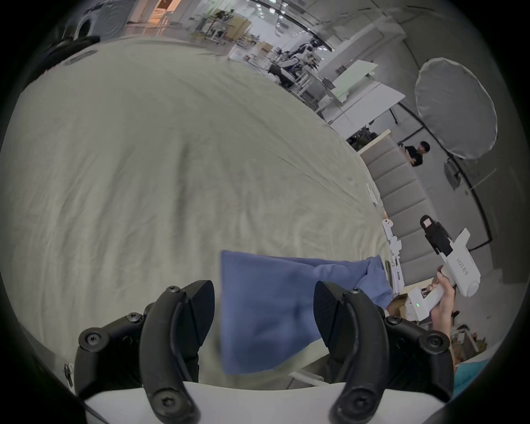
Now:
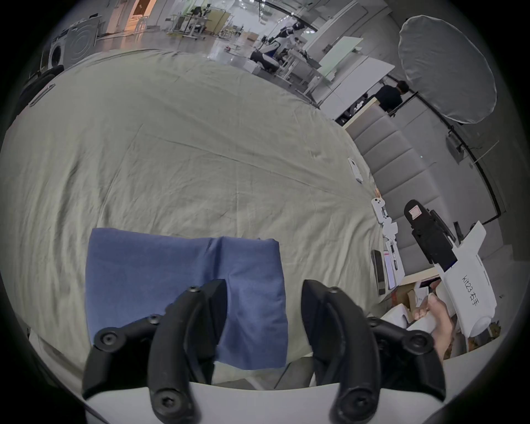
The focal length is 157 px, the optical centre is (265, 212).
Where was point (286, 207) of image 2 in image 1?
[347, 223]
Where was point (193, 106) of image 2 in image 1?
[277, 124]
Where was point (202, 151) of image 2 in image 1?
[300, 171]
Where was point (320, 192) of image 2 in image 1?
[358, 213]
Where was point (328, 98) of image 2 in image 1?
[338, 119]
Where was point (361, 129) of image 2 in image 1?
[374, 157]
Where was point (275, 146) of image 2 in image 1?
[332, 172]
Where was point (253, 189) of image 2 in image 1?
[332, 207]
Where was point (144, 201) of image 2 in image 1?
[280, 208]
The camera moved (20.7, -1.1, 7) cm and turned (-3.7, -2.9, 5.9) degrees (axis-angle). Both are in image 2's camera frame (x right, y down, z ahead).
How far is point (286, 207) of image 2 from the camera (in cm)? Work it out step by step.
In image 1: (347, 223)
Lens distortion: too large to triangulate
Depth: about 32.2 cm
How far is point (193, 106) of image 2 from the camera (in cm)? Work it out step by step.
In image 1: (277, 124)
Lens distortion: too large to triangulate
Depth: about 31.1 cm
